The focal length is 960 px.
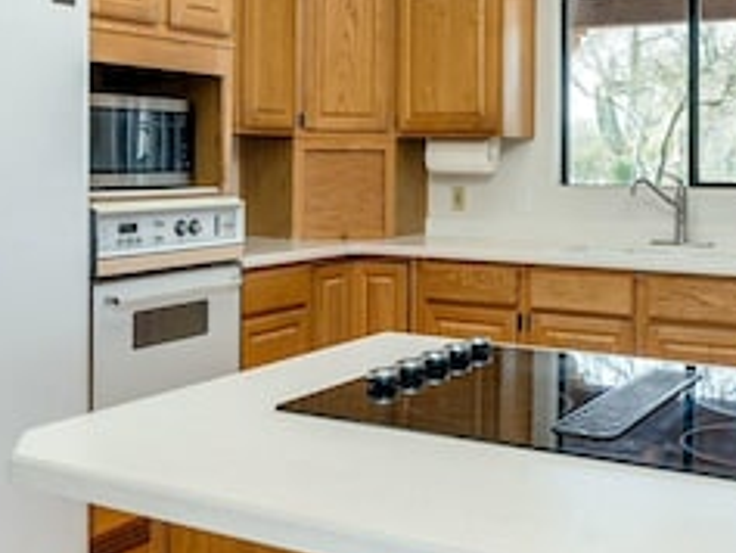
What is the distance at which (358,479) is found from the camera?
111cm

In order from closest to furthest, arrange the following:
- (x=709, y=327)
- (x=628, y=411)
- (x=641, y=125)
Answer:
(x=628, y=411)
(x=709, y=327)
(x=641, y=125)

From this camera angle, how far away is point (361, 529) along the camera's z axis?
971 mm

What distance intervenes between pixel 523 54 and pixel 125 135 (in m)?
1.74

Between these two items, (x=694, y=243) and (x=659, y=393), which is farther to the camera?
(x=694, y=243)

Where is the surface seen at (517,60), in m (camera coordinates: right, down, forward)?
(0.65, -0.93, 4.00)

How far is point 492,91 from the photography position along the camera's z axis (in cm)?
392

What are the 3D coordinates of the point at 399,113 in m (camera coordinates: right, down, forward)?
(0.15, -0.73, 4.20)

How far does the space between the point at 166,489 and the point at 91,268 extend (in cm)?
195

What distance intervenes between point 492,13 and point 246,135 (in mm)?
1176

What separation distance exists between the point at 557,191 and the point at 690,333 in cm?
108

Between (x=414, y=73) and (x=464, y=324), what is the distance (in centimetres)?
114

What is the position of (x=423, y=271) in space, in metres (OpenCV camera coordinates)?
(0.24, -0.03, 3.81)

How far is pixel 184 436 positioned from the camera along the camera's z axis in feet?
4.28

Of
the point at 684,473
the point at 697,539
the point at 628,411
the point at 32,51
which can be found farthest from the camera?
the point at 32,51

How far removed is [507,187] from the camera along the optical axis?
13.9ft

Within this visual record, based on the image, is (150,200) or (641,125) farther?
(641,125)

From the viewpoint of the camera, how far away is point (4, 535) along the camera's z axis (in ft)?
9.03

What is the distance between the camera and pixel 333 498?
3.44 ft

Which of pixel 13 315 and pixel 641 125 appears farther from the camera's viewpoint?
pixel 641 125

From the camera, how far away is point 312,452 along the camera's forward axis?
3.99 ft

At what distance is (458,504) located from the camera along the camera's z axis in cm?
101

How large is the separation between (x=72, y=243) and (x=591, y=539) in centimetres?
222
